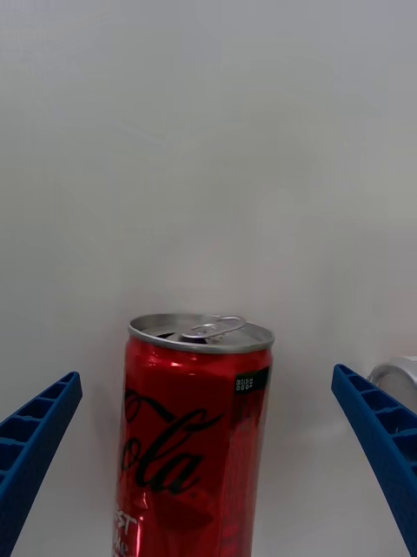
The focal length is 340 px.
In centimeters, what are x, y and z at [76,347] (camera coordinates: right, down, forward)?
(-5.8, 3.0, 15.0)

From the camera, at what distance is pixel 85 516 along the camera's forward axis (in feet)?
0.512

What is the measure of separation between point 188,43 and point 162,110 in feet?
0.099

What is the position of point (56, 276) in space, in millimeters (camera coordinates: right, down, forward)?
(-65, -1, 147)

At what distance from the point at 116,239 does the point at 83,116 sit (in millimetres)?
54

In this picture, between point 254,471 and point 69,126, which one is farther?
point 69,126

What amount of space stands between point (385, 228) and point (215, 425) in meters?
0.115

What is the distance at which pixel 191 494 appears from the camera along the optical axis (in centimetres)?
10.3

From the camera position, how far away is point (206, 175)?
0.483 feet

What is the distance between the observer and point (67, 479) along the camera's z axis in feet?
0.507

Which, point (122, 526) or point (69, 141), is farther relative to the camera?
point (69, 141)

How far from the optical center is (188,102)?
14.5 cm

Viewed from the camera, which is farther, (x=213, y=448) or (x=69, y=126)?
(x=69, y=126)

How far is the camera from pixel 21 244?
0.477ft

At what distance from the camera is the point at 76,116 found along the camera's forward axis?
0.469ft

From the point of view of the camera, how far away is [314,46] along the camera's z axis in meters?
0.146

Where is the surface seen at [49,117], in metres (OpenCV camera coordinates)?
(-0.066, -0.068, 0.142)

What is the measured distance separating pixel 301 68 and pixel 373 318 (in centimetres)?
11.5

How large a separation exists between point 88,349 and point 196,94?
120mm

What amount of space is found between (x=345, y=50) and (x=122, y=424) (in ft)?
0.579

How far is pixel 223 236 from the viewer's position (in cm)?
15.0
